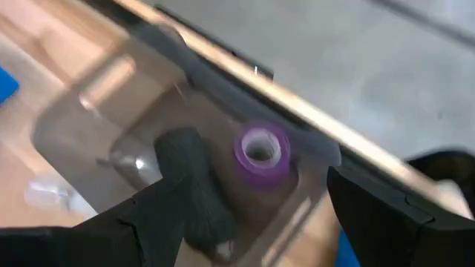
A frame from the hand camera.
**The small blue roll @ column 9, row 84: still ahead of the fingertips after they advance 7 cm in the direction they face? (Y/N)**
Y

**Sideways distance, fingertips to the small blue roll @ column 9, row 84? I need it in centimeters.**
left 27.1 cm

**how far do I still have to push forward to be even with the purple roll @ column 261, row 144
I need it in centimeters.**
8.1 cm

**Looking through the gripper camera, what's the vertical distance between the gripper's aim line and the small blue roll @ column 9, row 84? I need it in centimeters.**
up 1.5 cm

